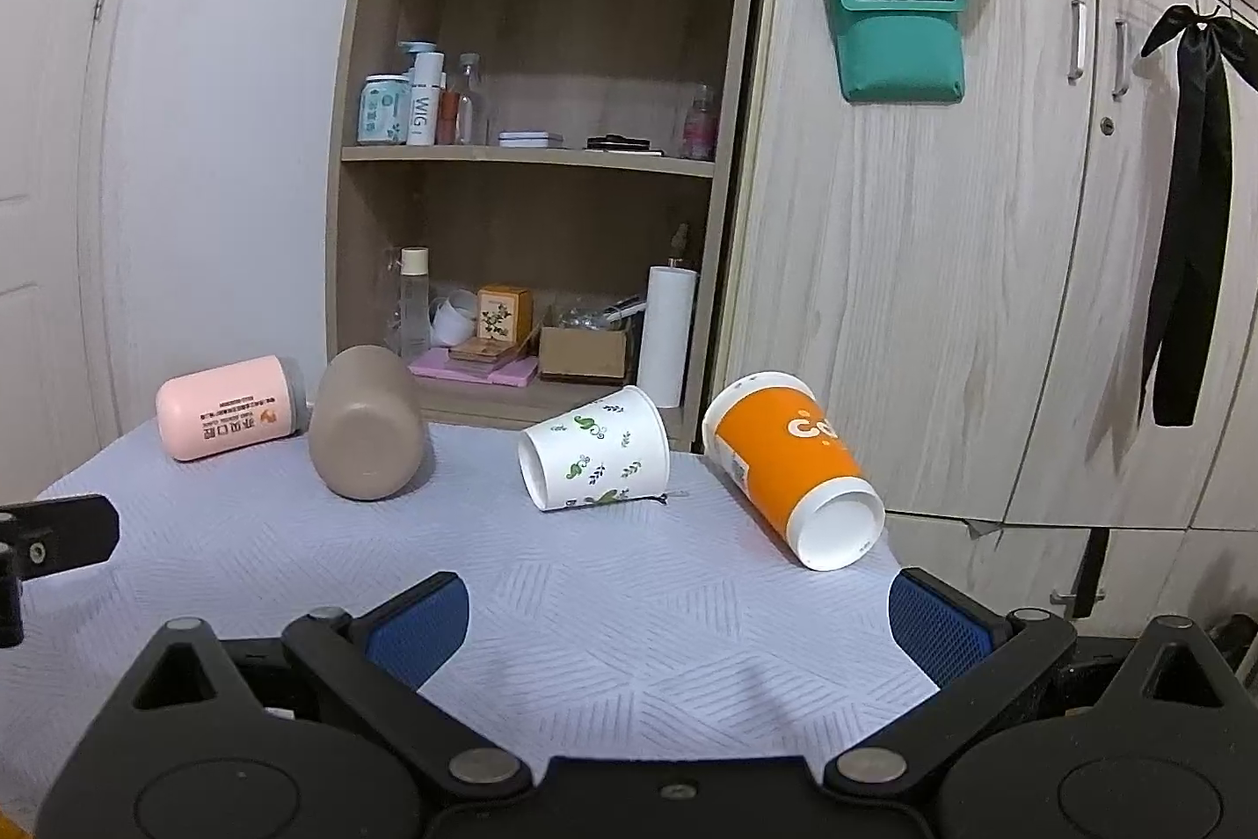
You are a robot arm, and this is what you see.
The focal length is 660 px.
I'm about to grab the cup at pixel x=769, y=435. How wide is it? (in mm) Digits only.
67

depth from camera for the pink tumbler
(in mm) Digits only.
387

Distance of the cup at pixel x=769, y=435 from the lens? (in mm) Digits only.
411

